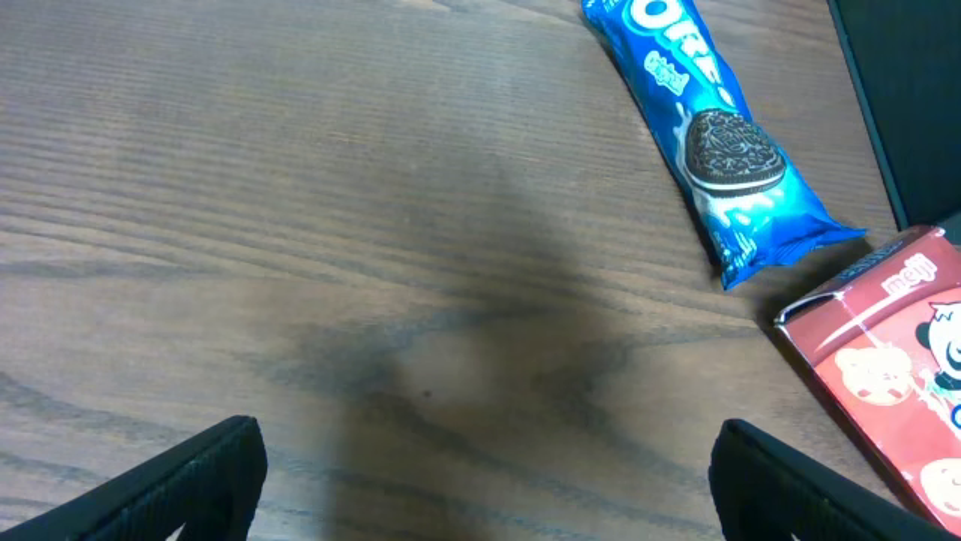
claw alignment to the blue packet located at column 762, row 212:
11 cm right, 1 cm up
left or right the Hello Panda box located at column 873, row 328:
Right
the blue packet located at column 762, row 212 depth value:
20 cm
